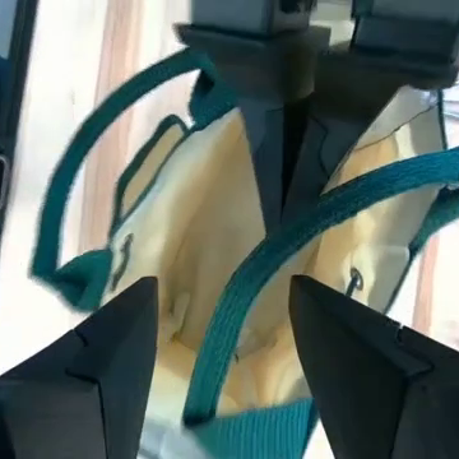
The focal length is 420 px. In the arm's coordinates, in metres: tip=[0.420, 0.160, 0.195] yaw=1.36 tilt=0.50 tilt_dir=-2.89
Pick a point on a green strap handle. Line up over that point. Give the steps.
Green strap handle: at (298, 242)
Spot straight below the gripper: (241, 292)
Error right in the image ≈ 0.017 m
Error up in the image ≈ 0.015 m
Image right, in the arm's axes = (cos(yaw), sin(yaw)) = (cos(1.36), sin(1.36)) = (0.209, 0.978)
Image up, in the arm's axes = (-sin(yaw), cos(yaw)) = (-0.978, 0.209)
Move = error right * image right + error up * image up = 0.017 * (0.209, 0.978) + 0.015 * (-0.978, 0.209) = (-0.011, 0.020) m
New position = tip + move = (0.420, 0.160) + (-0.011, 0.020) = (0.409, 0.180) m
Distance to move = sqrt((-0.011)^2 + 0.020^2) = 0.023 m
Lined up to begin with (within 0.02 m)? 0.023 >= 0.02, so no
